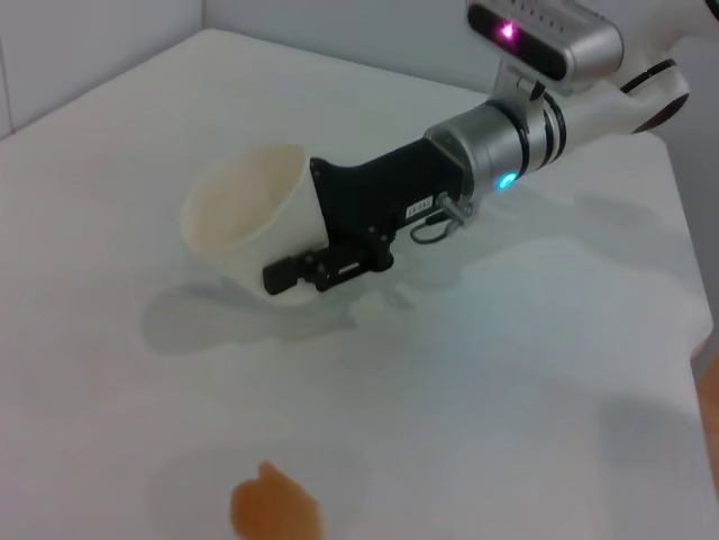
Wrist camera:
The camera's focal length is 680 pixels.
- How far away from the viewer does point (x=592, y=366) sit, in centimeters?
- Looks like 46.4 centimeters.
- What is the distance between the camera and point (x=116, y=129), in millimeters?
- It's roughly 628 millimeters from the lens.
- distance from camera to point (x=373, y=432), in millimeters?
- 384 millimeters, roughly.
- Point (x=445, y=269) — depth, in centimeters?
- I'd estimate 53.0 centimeters.
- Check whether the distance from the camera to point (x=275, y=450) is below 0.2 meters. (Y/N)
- N
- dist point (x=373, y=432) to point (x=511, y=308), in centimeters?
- Looks like 17.0 centimeters.
